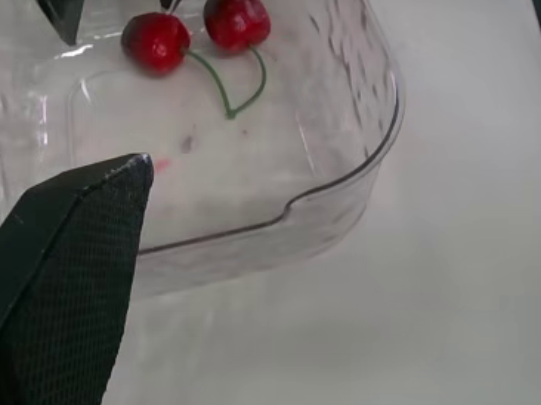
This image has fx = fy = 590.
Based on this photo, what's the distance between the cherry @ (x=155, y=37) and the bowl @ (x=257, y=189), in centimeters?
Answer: 8.5 centimeters.
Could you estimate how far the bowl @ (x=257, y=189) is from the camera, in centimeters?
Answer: 25.3 centimeters.
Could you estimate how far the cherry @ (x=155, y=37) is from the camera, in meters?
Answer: 0.268 meters.
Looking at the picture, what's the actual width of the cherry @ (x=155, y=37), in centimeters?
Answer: 2.9 centimeters.
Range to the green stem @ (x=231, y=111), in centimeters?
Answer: 27.2 centimeters.
